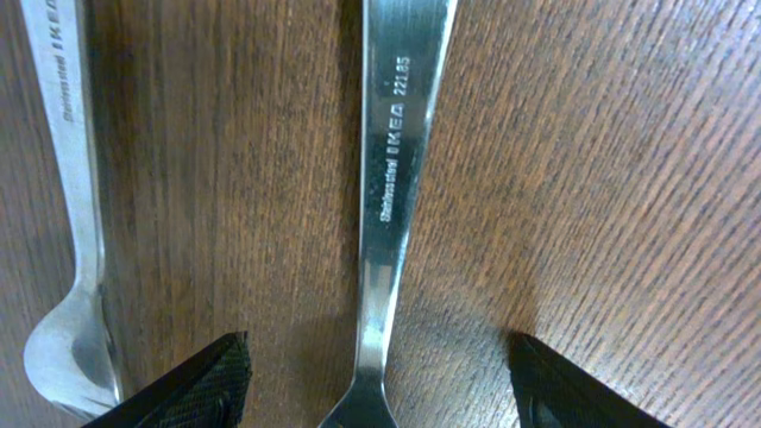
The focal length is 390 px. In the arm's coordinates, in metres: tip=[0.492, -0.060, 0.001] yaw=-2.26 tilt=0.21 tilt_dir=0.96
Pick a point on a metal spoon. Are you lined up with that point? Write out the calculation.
Metal spoon: at (408, 24)
Going straight down, the gripper lands at: (378, 347)
Error right in the picture ~ 0.004 m
Error up in the picture ~ 0.073 m
Picture right, in the arm's axes = (cos(yaw), sin(yaw)) = (cos(-2.26), sin(-2.26)) = (-0.636, -0.772)
Picture up, in the arm's axes = (-sin(yaw), cos(yaw)) = (0.772, -0.636)
Move = error right * picture right + error up * picture up = 0.004 * (-0.636, -0.772) + 0.073 * (0.772, -0.636) = (0.054, -0.050) m
New position = tip + move = (0.492, -0.060) + (0.054, -0.050) = (0.546, -0.110) m
Length of the move = sqrt(0.054**2 + (-0.050)**2) = 0.074 m
Lined up (within 0.02 m)? 0.074 >= 0.02, so no
